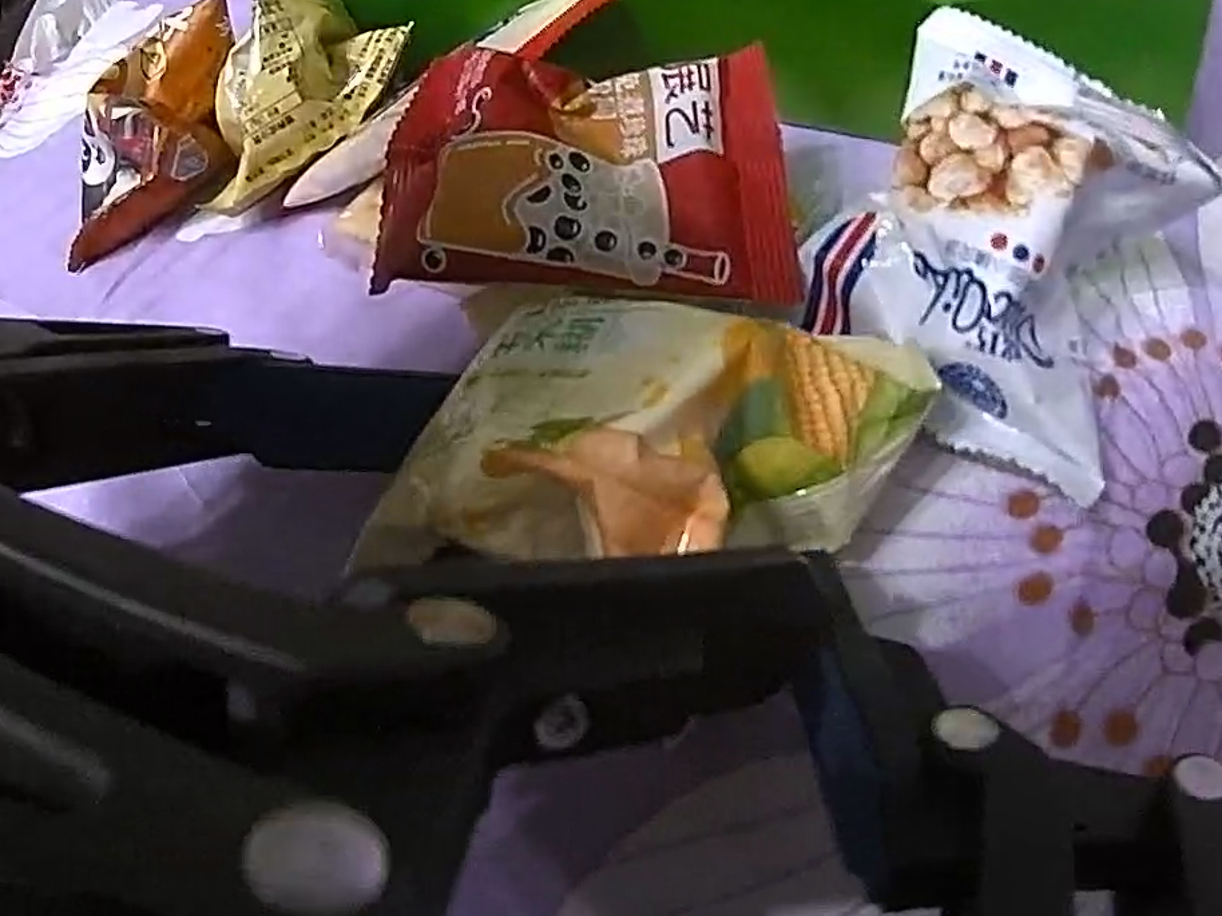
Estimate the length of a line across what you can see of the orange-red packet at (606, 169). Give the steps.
Physical span ≈ 8.0 cm
Edge pixels: (386, 163), (784, 175)
Apparent span = √((784 − 386)² + (175 − 163)²) = 398 px
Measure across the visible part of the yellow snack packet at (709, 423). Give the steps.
Physical span ≈ 7.8 cm
Edge pixels: (422, 434), (923, 415)
Apparent span = √((923 − 422)² + (434 − 415)²) = 501 px
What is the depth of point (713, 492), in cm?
10.4
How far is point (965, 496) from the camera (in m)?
0.132
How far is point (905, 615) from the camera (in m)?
0.121
